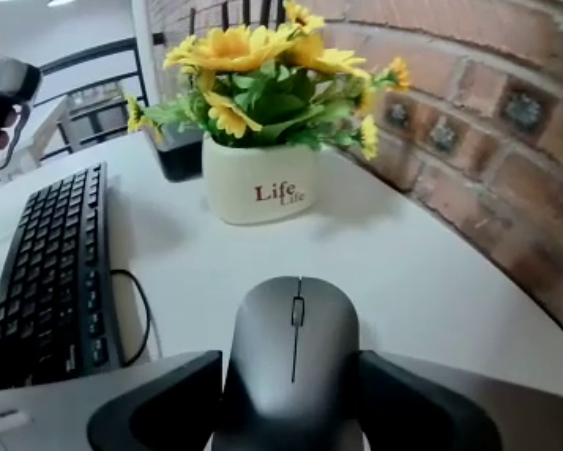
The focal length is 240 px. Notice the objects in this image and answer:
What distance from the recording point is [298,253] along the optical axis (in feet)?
0.697

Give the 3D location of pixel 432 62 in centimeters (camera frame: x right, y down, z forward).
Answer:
(15.2, -16.8, 19.0)

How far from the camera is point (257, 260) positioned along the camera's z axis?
0.674 feet

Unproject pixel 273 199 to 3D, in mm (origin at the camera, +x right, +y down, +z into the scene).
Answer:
(-7, -25, 221)

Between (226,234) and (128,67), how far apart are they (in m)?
1.867

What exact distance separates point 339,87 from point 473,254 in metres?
0.216

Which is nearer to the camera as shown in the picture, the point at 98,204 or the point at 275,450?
the point at 275,450

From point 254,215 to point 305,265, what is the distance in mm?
69

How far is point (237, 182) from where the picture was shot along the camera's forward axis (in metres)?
0.206

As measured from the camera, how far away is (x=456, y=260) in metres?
0.205

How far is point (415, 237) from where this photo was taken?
22.7 cm

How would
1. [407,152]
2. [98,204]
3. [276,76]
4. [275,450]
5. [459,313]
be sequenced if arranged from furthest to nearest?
[407,152], [98,204], [459,313], [276,76], [275,450]

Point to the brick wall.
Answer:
(538, 76)

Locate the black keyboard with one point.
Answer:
(62,267)

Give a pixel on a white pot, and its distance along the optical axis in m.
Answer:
(256, 183), 0.207 m

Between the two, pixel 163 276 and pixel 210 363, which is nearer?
pixel 210 363

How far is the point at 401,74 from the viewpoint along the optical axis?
18.1 centimetres

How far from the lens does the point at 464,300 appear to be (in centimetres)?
17.3

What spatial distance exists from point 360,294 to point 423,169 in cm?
17.2

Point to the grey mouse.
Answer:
(287,391)

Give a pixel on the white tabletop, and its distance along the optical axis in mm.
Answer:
(461,272), 194 mm

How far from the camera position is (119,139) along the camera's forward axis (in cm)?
41.3
